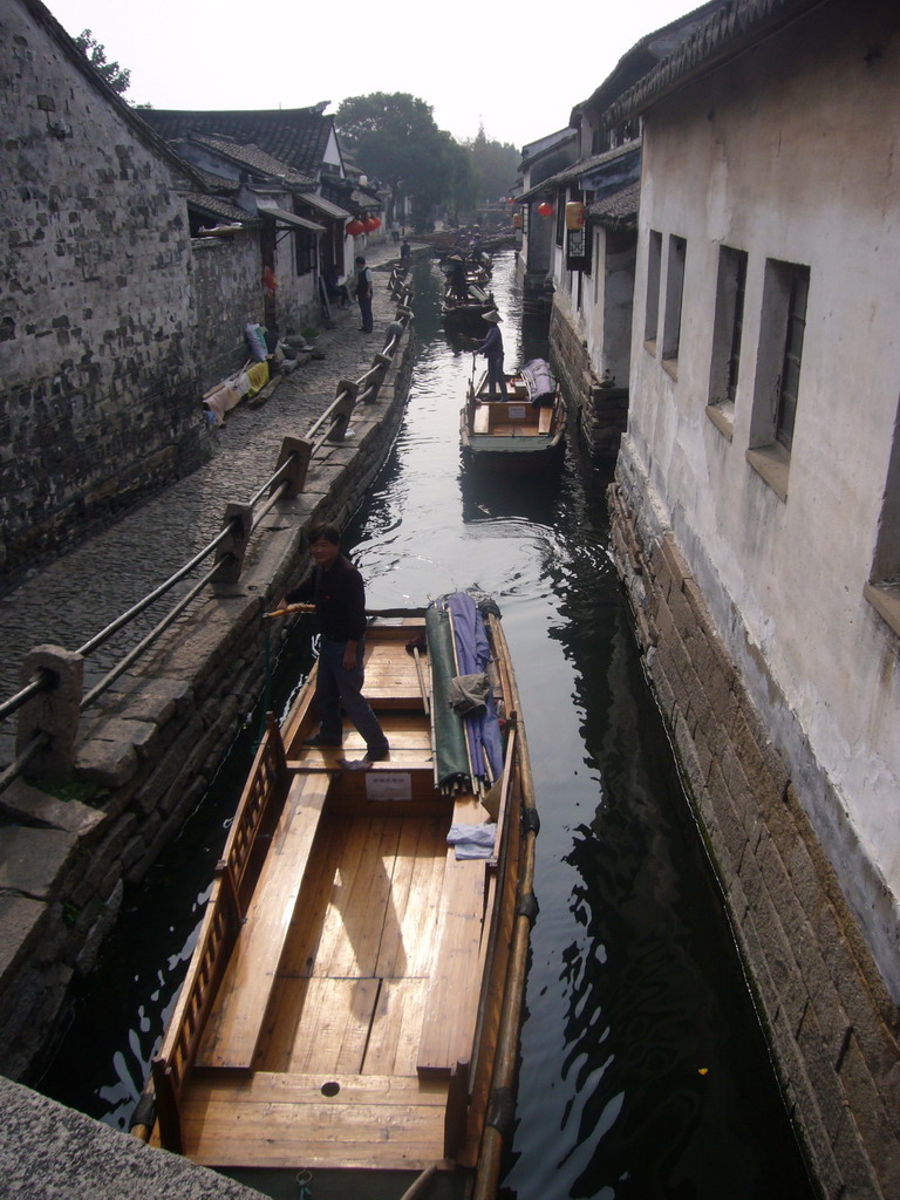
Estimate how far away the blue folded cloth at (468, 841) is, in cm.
619.5
